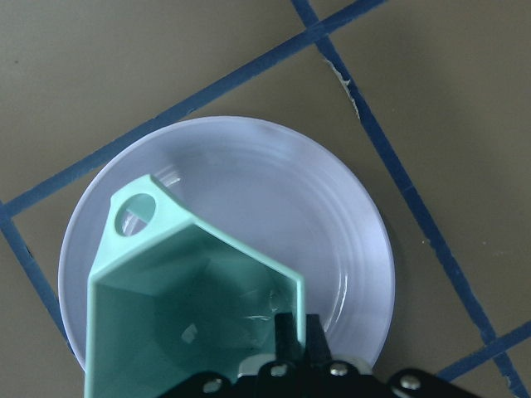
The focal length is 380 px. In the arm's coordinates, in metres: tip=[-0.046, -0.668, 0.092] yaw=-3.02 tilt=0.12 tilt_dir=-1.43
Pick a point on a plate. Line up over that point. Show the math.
Plate: at (332, 215)
Going straight down, the gripper lands at: (291, 303)
Offset right in the picture ≈ 0.028 m
Offset up in the picture ≈ 0.048 m
Picture right, in the arm's axes = (cos(yaw), sin(yaw)) = (cos(-3.02), sin(-3.02)) = (-0.993, -0.121)
Picture up, in the arm's axes = (-sin(yaw), cos(yaw)) = (0.121, -0.993)
Move = offset right · picture right + offset up · picture up = 0.028 · (-0.993, -0.121) + 0.048 · (0.121, -0.993) = (-0.022, -0.051) m
New position = tip + move = (-0.046, -0.668) + (-0.022, -0.051) = (-0.068, -0.719) m
Length of the move = √((-0.022)² + (-0.051)²) = 0.056 m
Lined up to begin with (within 0.02 m)? 0.056 ≥ 0.02, so no
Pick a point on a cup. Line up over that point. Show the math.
Cup: at (174, 291)
Going straight down, the gripper lands at: (291, 303)
Offset right in the picture ≈ -0.065 m
Offset up in the picture ≈ 0.009 m
Picture right, in the arm's axes = (cos(yaw), sin(yaw)) = (cos(-3.02), sin(-3.02)) = (-0.993, -0.121)
Picture up, in the arm's axes = (-sin(yaw), cos(yaw)) = (0.121, -0.993)
Move = offset right · picture right + offset up · picture up = -0.065 · (-0.993, -0.121) + 0.009 · (0.121, -0.993) = (0.066, -0.001) m
New position = tip + move = (-0.046, -0.668) + (0.066, -0.001) = (0.020, -0.669) m
Length of the move = √(0.066² + (-0.001)²) = 0.066 m
Lined up to begin with (within 0.02 m)? 0.066 ≥ 0.02, so no
